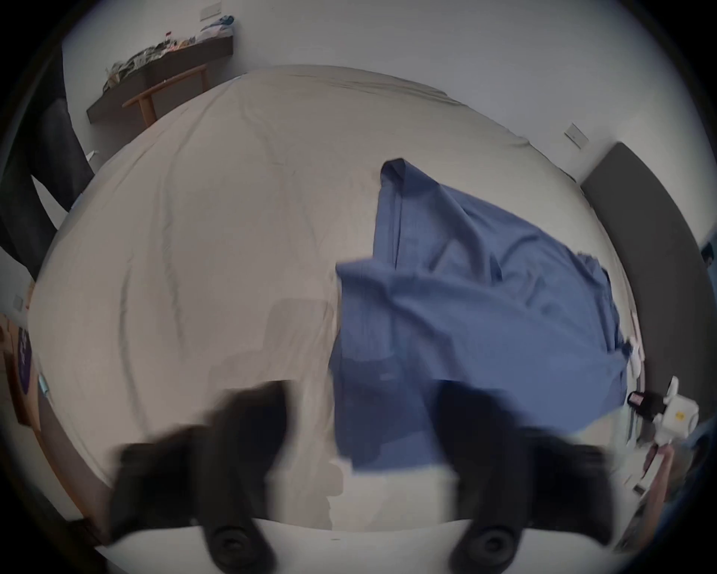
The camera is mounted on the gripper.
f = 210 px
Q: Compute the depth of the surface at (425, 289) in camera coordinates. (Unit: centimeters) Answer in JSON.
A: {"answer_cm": 19}
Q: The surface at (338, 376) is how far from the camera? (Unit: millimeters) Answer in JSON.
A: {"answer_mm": 162}
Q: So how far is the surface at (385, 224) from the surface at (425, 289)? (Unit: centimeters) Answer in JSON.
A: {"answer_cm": 9}
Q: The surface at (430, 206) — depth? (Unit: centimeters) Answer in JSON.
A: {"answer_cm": 25}
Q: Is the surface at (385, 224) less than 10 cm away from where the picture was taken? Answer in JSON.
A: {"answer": false}
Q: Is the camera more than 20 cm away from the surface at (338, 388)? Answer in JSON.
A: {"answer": false}
